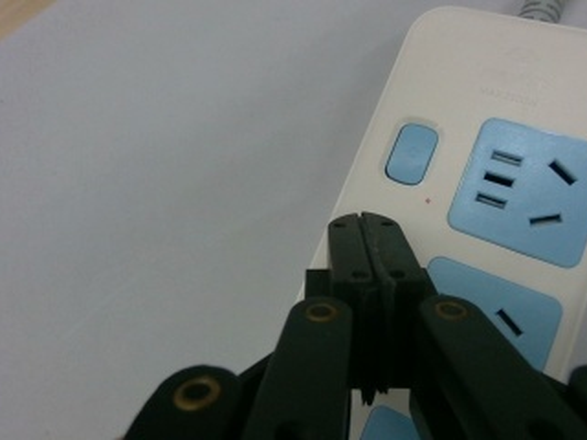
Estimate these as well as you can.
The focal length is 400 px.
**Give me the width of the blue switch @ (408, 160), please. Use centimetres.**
about 1.1cm

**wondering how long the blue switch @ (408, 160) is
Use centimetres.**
about 1.9cm

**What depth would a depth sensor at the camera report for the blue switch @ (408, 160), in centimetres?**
about 11.6cm

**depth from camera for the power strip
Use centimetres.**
about 11.0cm

